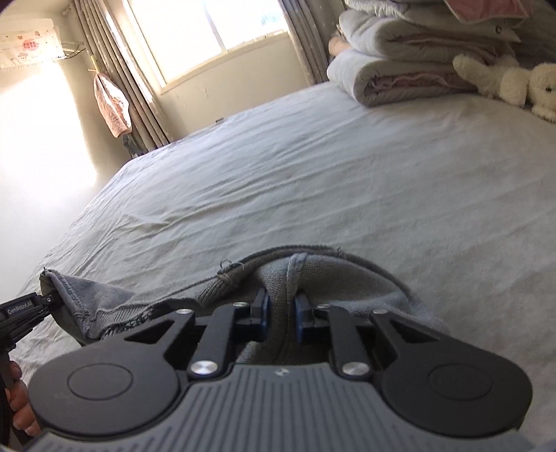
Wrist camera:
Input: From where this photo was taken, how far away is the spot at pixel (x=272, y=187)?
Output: 0.430m
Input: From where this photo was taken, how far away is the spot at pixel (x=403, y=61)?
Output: 0.517m
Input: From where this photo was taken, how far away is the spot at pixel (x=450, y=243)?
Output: 0.206m
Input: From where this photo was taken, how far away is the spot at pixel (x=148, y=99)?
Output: 2.046m
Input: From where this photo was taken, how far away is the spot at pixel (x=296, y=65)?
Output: 2.043m
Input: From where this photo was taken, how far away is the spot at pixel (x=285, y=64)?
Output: 2.040m
